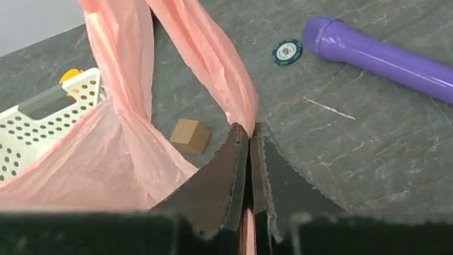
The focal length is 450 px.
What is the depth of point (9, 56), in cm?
89.8
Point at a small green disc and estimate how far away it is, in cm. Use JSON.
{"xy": [287, 51], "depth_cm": 56.2}
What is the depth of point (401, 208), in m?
0.40
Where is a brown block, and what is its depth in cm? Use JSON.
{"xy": [190, 134], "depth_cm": 51.9}
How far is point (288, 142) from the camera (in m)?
0.49
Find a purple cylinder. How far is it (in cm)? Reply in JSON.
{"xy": [410, 66], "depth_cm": 43.7}
